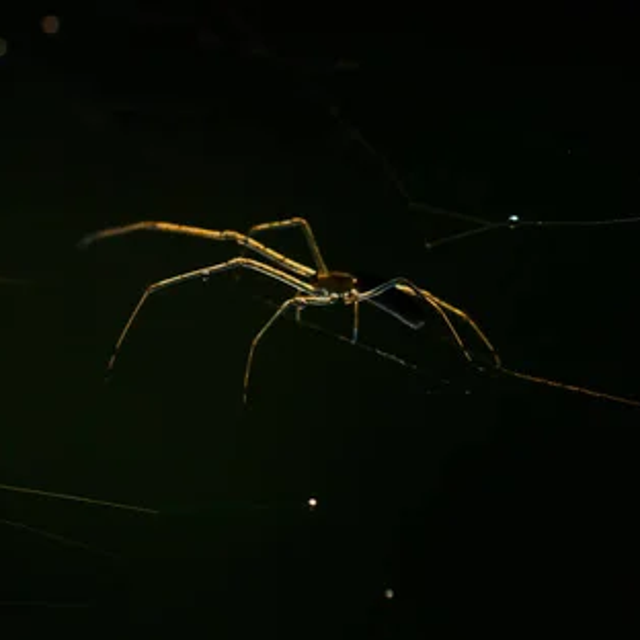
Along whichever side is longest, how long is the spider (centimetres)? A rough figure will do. 3
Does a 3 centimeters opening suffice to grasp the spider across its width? yes
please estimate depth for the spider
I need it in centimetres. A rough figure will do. 10
